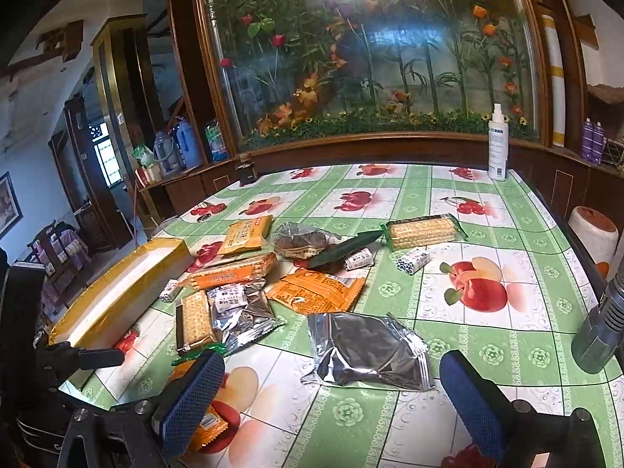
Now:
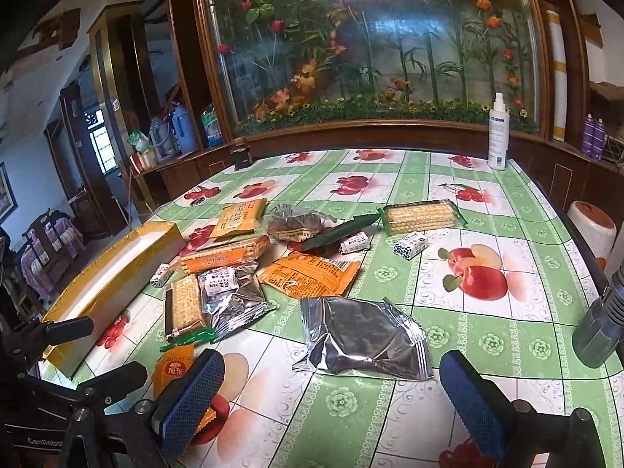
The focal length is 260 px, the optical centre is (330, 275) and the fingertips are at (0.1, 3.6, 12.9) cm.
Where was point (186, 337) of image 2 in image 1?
[197, 351]
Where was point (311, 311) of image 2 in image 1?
[318, 326]
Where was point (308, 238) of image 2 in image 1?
[314, 255]
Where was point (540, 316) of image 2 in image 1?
[540, 326]
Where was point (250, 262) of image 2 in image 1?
[258, 279]
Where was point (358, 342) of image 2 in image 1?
[363, 356]
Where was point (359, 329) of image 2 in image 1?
[365, 343]
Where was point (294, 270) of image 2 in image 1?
[301, 287]
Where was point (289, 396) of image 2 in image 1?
[298, 408]
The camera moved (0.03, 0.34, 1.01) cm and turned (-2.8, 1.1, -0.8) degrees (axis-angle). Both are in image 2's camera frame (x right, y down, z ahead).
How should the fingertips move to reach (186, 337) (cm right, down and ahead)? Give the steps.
Same point in image 1: (197, 351)
Lens distortion: too large to triangulate
Estimated depth ≈ 20.9 cm
Right of the camera ≈ -13.3 cm
Down from the camera ≈ 5.7 cm
Offset = (right, down, depth) - fingertips = (-13.3, 5.7, 20.9) - (0.1, 3.6, 12.9) = (-13.4, 2.1, 8.0) cm
Is that point where the fingertips would close? no
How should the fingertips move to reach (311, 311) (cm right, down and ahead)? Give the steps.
Same point in image 1: (318, 326)
Lens distortion: small
Corrected for the turn = (318, 326) rotated by (2.8, -1.1, 0.8) degrees = (312, 313)
Disparity in y = 313 - 311 = 2 px, too small to triangulate
Estimated depth ≈ 20.7 cm
Right of the camera = (x - centre x) · depth / focal length = (311 - 330) · 20.7 / 260 = -1.5 cm
Down from the camera = (y - centre y) · depth / focal length = (311 - 275) · 20.7 / 260 = 2.9 cm
Offset = (right, down, depth) - fingertips = (-1.5, 2.9, 20.7) - (0.1, 3.6, 12.9) = (-1.6, -0.7, 7.8) cm
Is that point where the fingertips would close? no
